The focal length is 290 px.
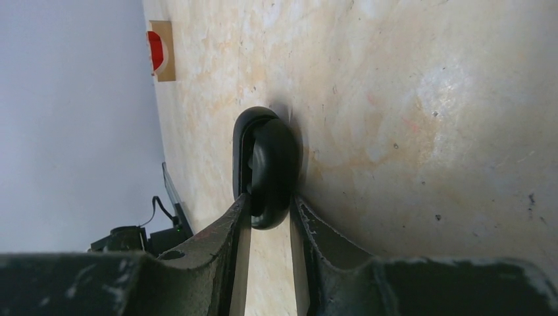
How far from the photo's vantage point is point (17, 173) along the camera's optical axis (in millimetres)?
633

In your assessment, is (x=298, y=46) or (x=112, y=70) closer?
(x=298, y=46)

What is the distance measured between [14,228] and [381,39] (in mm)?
897

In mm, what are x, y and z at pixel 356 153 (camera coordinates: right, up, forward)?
(29, 2, 106)

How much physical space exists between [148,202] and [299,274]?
0.80 m

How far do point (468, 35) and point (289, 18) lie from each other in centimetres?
8.3

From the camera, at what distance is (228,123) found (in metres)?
0.23

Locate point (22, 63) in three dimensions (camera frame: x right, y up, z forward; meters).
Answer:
(-0.526, 0.197, 0.575)

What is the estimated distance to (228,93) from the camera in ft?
0.72

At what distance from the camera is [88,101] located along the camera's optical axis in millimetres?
651

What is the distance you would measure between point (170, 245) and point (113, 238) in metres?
0.09

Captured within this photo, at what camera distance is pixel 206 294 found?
0.05 meters

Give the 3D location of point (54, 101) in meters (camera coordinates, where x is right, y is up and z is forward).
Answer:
(-0.495, 0.130, 0.620)

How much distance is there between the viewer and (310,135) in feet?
0.43

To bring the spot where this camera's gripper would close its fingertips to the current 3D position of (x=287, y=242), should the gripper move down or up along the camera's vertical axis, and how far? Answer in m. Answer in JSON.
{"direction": "down", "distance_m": 0.030}

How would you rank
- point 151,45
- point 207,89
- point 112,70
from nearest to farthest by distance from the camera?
point 207,89, point 151,45, point 112,70

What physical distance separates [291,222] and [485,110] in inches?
4.05

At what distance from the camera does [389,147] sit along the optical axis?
0.09 metres

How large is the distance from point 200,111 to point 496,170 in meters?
0.29

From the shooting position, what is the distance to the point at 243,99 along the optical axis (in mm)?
195

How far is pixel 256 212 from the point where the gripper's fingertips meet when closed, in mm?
10

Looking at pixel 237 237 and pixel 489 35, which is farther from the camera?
pixel 237 237

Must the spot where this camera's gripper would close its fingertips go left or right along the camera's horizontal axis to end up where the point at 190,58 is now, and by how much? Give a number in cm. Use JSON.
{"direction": "left", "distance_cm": 9.3}

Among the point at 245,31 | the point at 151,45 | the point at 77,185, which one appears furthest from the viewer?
the point at 77,185

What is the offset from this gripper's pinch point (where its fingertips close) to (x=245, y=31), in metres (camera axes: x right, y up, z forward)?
(-0.017, 0.099, 0.024)

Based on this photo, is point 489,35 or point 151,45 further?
point 151,45

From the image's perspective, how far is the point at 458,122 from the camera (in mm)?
71
